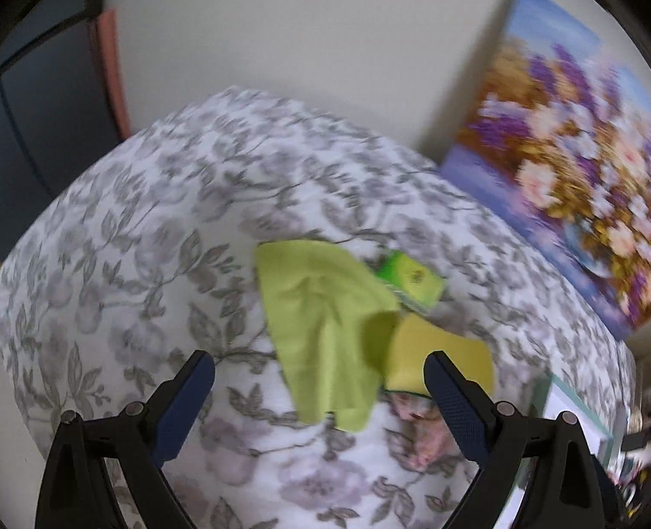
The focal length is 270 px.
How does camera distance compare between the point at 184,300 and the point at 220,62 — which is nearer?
the point at 184,300

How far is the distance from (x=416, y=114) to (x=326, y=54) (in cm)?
21.1

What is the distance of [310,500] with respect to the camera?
15.3 cm

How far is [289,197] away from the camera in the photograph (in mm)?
319

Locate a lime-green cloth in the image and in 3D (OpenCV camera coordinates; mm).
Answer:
[323,324], at (-2, 51, 219)

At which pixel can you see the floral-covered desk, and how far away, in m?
(147,251), 0.250 m

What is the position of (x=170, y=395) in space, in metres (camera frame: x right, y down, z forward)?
(-0.053, 0.044, 0.071)

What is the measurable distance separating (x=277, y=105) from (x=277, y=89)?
9.2 cm

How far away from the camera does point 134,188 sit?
0.971 ft

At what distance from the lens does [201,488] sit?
0.465 feet

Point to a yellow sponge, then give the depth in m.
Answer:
(413, 355), 0.189 m

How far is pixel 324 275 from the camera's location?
254mm

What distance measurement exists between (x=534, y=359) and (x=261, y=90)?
72.8cm

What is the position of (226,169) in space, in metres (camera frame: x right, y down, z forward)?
(-0.136, -0.133, 0.332)

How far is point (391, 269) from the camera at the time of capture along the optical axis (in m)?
0.253

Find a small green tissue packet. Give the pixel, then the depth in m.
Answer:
(409,279), 0.249 m

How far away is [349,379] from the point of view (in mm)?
197

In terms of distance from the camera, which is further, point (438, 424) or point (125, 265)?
point (125, 265)

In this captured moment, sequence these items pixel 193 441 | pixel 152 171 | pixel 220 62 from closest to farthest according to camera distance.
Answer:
pixel 193 441, pixel 152 171, pixel 220 62

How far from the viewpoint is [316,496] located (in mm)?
156

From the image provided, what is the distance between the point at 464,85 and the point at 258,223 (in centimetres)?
39.8

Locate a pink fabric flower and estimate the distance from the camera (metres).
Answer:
(422,427), 0.173 metres
